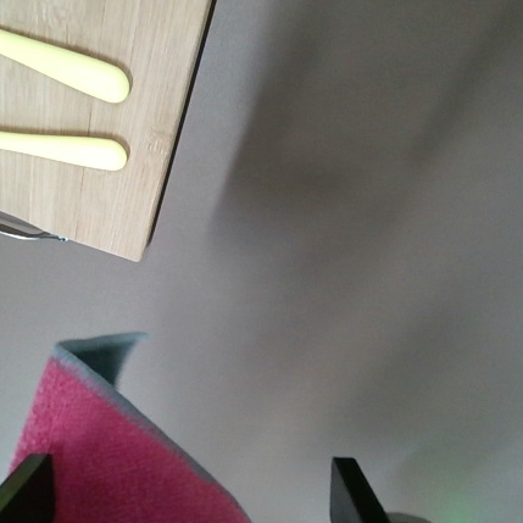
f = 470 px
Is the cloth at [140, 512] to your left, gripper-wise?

yep

